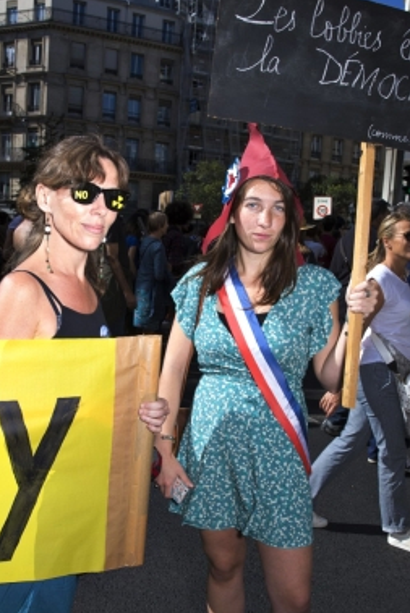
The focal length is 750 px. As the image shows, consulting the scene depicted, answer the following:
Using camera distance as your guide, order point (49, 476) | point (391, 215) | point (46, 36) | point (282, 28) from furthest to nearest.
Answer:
point (46, 36) → point (391, 215) → point (282, 28) → point (49, 476)

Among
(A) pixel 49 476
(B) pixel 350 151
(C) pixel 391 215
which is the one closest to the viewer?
(A) pixel 49 476

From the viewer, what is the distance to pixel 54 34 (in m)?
59.3

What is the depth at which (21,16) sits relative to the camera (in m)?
60.9

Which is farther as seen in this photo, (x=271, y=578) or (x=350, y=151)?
(x=350, y=151)

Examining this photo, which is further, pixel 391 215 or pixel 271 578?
pixel 391 215

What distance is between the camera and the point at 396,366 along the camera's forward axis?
435 centimetres

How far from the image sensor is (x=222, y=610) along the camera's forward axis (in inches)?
99.6

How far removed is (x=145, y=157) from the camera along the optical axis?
2465 inches

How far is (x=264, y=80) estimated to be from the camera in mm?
2755

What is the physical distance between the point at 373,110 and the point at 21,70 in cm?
6140

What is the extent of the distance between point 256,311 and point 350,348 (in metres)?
0.35

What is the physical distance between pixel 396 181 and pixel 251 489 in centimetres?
4521

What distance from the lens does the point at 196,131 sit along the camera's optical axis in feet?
212

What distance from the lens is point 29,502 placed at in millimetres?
2103

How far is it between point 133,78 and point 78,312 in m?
63.2

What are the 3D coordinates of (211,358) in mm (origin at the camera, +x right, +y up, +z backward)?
(20, -168, -2434)

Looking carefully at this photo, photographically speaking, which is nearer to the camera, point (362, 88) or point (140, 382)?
point (140, 382)

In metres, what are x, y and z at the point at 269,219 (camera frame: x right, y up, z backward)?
(0.21, 0.28, -2.46)

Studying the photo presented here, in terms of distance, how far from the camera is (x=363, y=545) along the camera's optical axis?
14.0 ft

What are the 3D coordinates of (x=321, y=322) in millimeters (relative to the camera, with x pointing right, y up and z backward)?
(380, -54, -2479)

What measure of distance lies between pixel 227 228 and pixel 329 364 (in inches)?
22.5

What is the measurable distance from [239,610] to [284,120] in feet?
5.71
